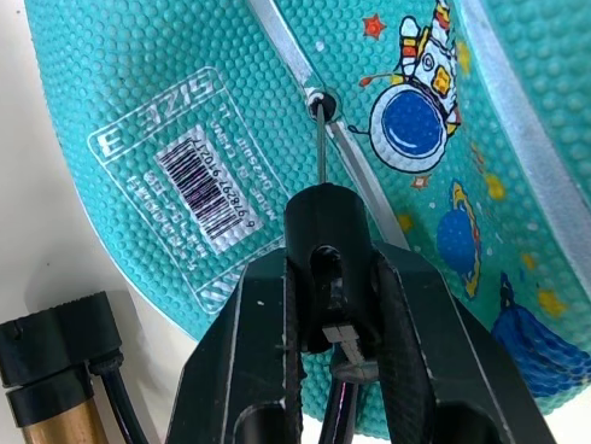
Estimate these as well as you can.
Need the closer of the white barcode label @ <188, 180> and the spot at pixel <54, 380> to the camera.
The white barcode label @ <188, 180>.
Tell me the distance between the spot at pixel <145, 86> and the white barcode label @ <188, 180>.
25 mm.
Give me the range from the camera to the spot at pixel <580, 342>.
82 mm.
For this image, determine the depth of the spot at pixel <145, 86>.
114 mm.
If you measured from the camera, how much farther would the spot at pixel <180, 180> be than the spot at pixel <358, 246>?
30 mm.
